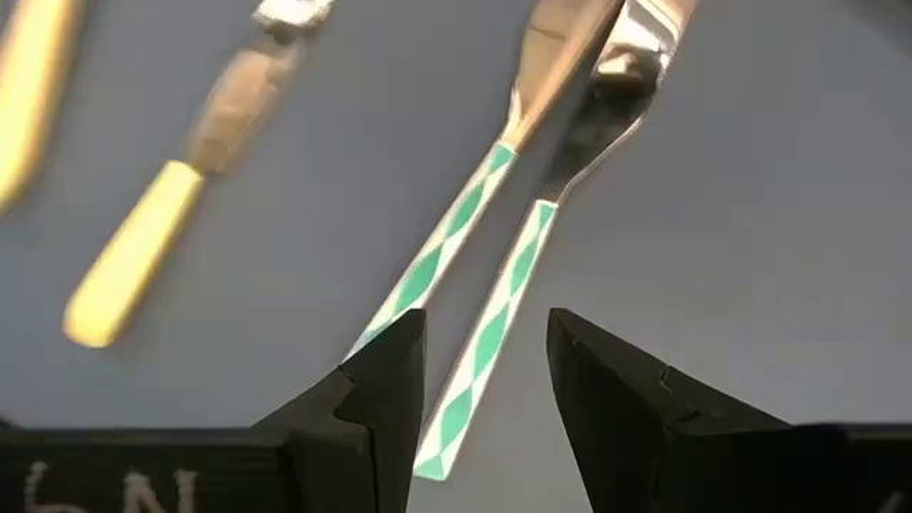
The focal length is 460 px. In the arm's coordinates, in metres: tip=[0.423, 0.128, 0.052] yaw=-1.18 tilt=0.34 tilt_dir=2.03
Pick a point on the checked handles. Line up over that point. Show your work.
Checked handles: at (492, 331)
Going straight down, the gripper lands at: (533, 264)
Error right in the image ≈ -0.012 m
Error up in the image ≈ -0.026 m
Image right, in the arm's axes = (cos(yaw), sin(yaw)) = (cos(-1.18), sin(-1.18)) = (0.381, -0.925)
Image up, in the arm's axes = (-sin(yaw), cos(yaw)) = (0.925, 0.381)
Move = error right × image right + error up × image up = -0.012 × (0.381, -0.925) + (-0.026) × (0.925, 0.381) = (-0.029, 0.001) m
Goal = tip + move = (0.423, 0.128) + (-0.029, 0.001) = (0.394, 0.129) m
Distance to move = √((-0.029)² + 0.001²) = 0.029 m
Already lined up (within 0.02 m)? 0.029 ≥ 0.02, so no
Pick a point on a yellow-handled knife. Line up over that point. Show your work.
Yellow-handled knife: at (136, 271)
Going straight down, the gripper lands at: (533, 264)
Error right in the image ≈ -0.155 m
Error up in the image ≈ -0.017 m
Image right, in the arm's axes = (cos(yaw), sin(yaw)) = (cos(-1.18), sin(-1.18)) = (0.381, -0.925)
Image up, in the arm's axes = (-sin(yaw), cos(yaw)) = (0.925, 0.381)
Move = error right × image right + error up × image up = -0.155 × (0.381, -0.925) + (-0.017) × (0.925, 0.381) = (-0.075, 0.137) m
Goal = tip + move = (0.423, 0.128) + (-0.075, 0.137) = (0.348, 0.265) m
Distance to move = √((-0.075)² + 0.137²) = 0.156 m
Already lined up (within 0.02 m)? 0.156 ≥ 0.02, so no
